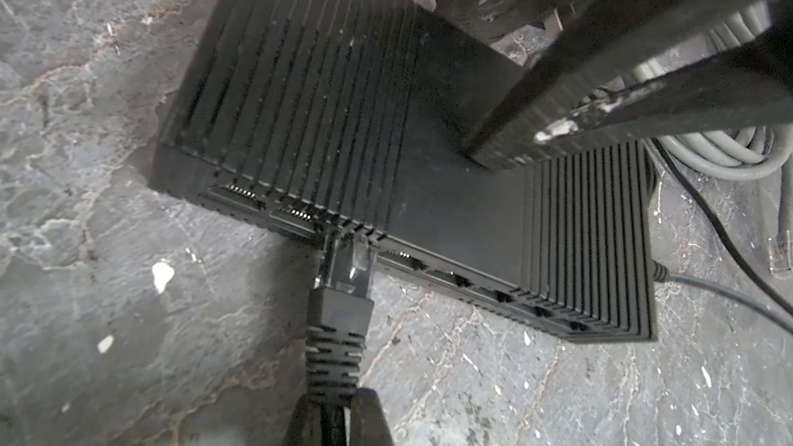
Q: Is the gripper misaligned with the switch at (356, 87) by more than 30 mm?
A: yes
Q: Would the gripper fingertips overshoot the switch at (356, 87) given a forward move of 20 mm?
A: no
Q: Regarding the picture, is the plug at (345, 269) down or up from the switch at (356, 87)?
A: down
